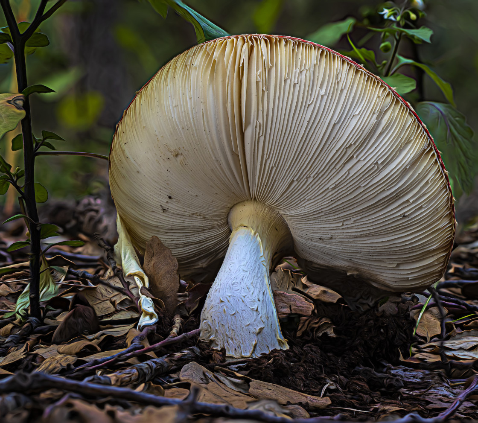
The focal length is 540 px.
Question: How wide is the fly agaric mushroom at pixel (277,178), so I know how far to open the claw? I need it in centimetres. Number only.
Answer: 14.9

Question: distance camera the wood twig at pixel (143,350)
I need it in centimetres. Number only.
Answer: 20.6

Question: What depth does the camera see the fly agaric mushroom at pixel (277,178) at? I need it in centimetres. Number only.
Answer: 25.9

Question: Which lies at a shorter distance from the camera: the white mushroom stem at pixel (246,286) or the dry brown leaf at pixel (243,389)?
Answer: dry brown leaf

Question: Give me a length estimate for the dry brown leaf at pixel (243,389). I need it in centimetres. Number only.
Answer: 5.8

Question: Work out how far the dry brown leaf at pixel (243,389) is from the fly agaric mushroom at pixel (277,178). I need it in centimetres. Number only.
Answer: 10.1

